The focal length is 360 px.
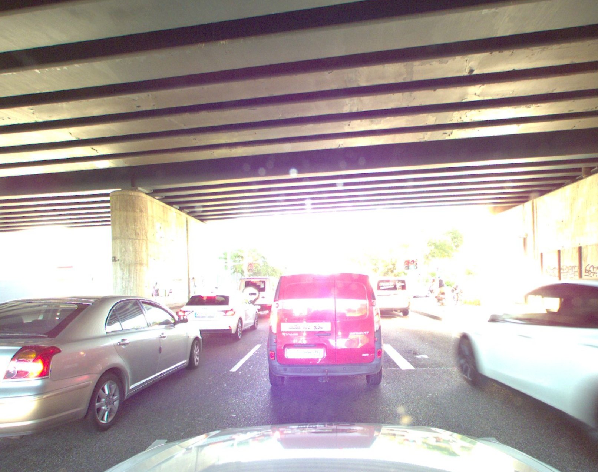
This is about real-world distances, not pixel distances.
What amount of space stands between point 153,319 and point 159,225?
8995mm

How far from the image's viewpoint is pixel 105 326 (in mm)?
4118

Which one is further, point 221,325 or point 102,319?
point 221,325

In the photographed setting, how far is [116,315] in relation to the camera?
176 inches

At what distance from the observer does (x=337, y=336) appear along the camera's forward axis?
197 inches

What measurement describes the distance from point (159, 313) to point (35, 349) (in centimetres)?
302

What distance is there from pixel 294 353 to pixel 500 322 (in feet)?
9.13

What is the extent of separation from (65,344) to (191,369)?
3281 mm

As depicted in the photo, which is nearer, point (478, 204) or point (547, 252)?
point (547, 252)

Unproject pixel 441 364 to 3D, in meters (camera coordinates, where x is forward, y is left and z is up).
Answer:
(6.56, -2.77, -2.46)

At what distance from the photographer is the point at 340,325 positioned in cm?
504

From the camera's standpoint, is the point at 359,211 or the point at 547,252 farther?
the point at 359,211

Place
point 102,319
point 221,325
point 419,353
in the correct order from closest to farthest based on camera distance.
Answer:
point 102,319, point 419,353, point 221,325

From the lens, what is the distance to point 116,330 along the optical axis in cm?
439

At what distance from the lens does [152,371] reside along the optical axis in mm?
4976

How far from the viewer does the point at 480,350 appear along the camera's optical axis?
4.86 metres

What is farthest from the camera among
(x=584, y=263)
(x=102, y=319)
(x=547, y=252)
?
(x=547, y=252)

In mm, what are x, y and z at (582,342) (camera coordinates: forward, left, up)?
(3048, -2609, -961)

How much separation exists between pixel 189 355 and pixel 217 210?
42.4ft

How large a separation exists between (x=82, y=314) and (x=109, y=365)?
61 cm

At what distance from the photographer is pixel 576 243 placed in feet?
38.0

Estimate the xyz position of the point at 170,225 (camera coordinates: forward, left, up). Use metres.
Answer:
(15.51, 5.29, 0.33)

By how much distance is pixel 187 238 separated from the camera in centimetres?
1731
